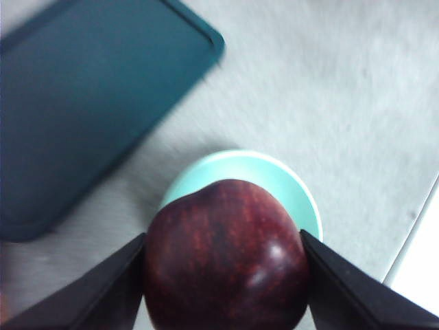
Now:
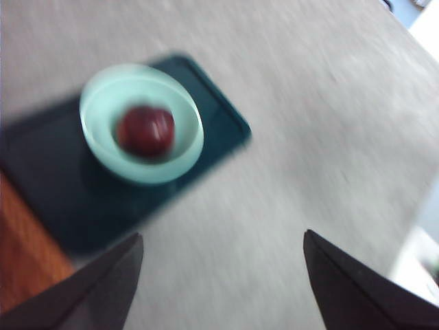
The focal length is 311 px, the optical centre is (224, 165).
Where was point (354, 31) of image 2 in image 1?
out of view
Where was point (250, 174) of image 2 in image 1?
[230, 98]
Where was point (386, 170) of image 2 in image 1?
[427, 51]
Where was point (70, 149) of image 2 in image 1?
out of view
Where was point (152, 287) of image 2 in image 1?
hidden
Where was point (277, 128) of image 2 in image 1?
[262, 26]
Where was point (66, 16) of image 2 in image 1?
out of view
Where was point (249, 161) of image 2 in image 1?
[226, 80]
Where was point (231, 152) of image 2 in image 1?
[199, 75]
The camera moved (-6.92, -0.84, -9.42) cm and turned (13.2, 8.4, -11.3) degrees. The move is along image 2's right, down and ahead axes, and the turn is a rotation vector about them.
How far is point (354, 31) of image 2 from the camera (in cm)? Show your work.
Match in image 1: out of view, so can't triangulate
Depth ~ 66.5 cm
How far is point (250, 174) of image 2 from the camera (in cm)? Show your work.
Match in image 1: (230, 98)
Lens distortion: small
With the camera's turn undone = (230, 98) rotated by (-13.2, -8.4, 11.3) degrees = (191, 168)
Disparity in x = 191 - 250 = -59 px
Pixels from centre = 191 - 224 = -33 px
Depth = (focal length * move right - pixels from centre * move ahead) / disparity = (311 * (-6.92) - (-33) * (-9.42)) / (-59) = (-2152.12 - 310.86) / (-59) = -2462.98 / (-59) = 41.7 cm
